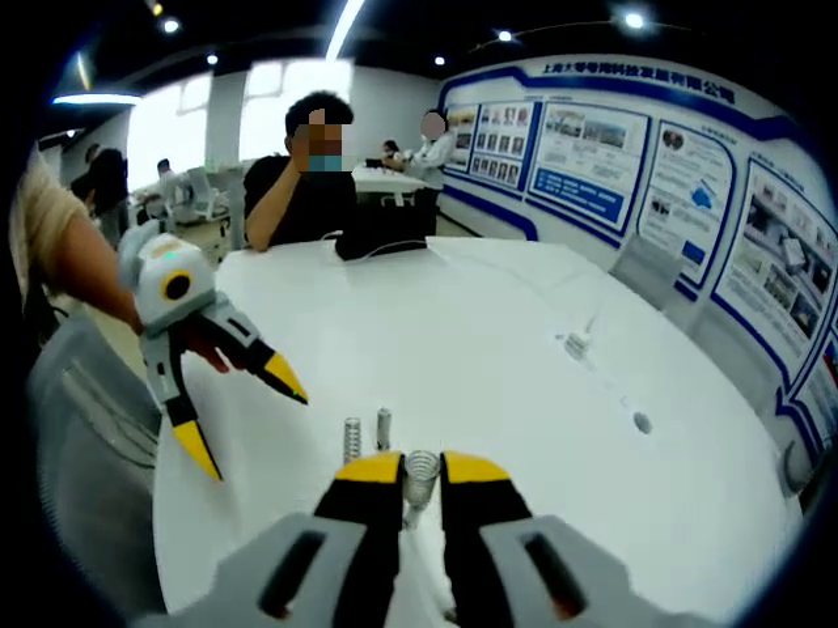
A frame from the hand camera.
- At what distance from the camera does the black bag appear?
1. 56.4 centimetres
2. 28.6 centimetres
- 1. 56.4 centimetres
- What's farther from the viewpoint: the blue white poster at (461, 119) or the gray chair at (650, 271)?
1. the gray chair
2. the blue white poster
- 2. the blue white poster
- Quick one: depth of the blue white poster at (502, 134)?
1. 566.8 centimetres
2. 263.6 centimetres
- 2. 263.6 centimetres
